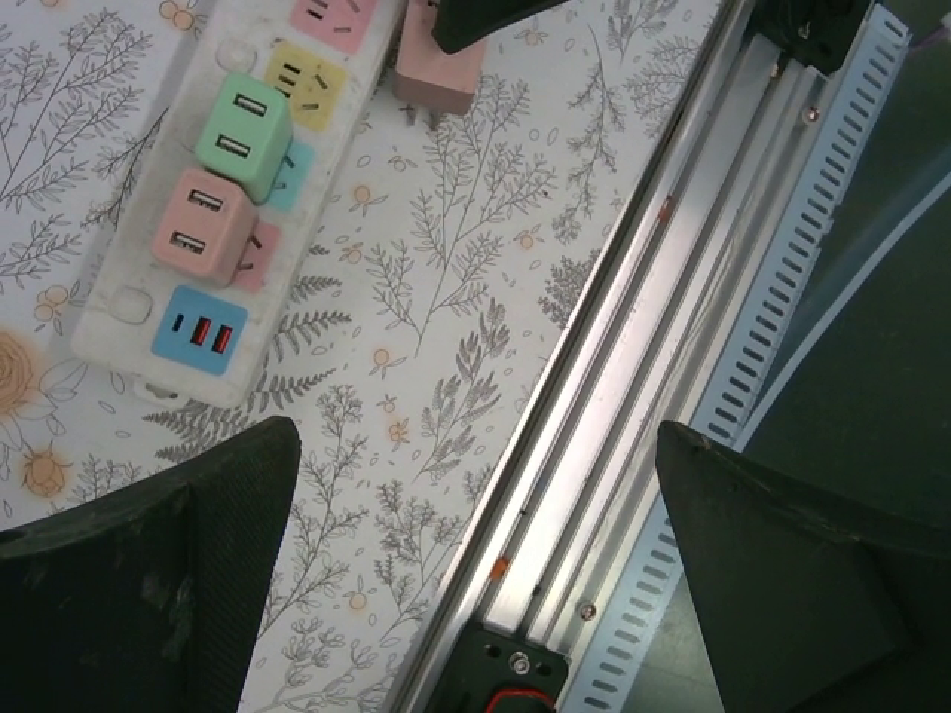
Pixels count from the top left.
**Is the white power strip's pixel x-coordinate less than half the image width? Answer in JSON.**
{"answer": "yes"}

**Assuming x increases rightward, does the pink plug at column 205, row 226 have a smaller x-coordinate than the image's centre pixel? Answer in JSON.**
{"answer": "yes"}

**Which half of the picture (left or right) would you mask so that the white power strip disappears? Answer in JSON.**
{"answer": "left"}

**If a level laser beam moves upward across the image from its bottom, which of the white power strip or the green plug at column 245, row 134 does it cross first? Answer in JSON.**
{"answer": "the white power strip"}

